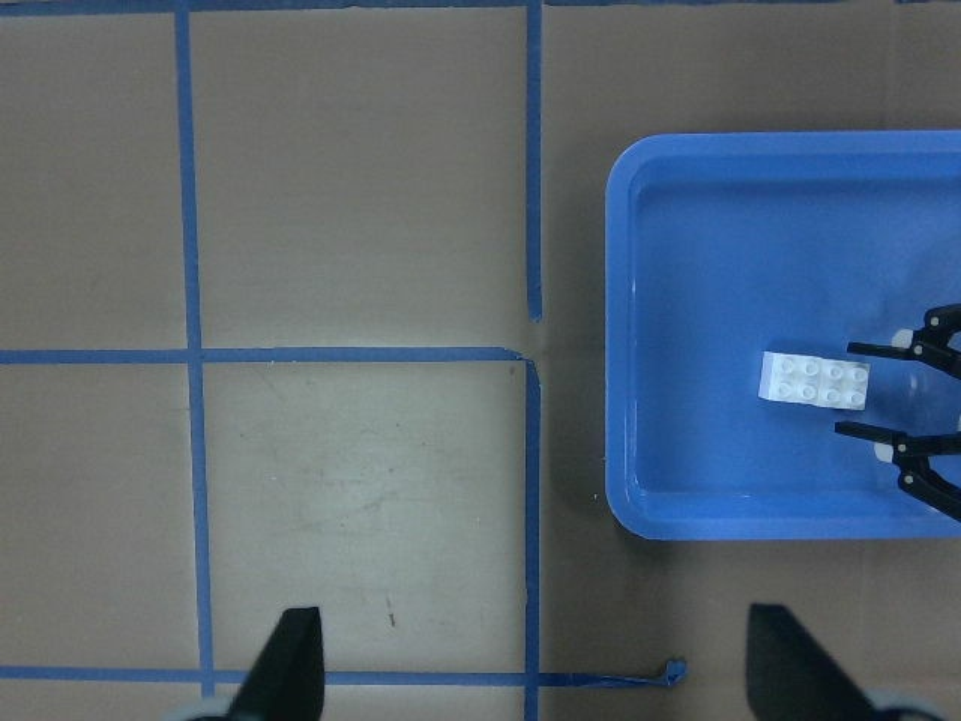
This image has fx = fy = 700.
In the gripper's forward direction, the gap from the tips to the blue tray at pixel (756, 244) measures 33.5 centimeters.
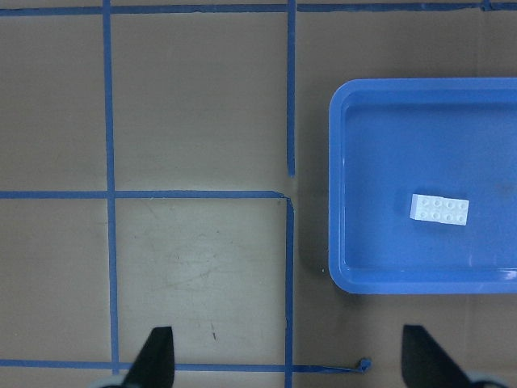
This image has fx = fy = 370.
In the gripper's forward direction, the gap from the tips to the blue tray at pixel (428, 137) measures 34.1 centimeters.
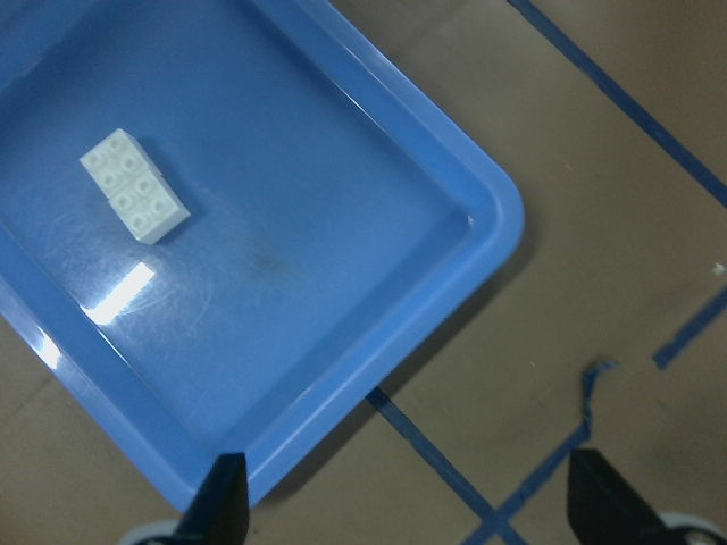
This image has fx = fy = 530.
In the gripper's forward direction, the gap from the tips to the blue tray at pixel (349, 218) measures 18.1 centimeters.
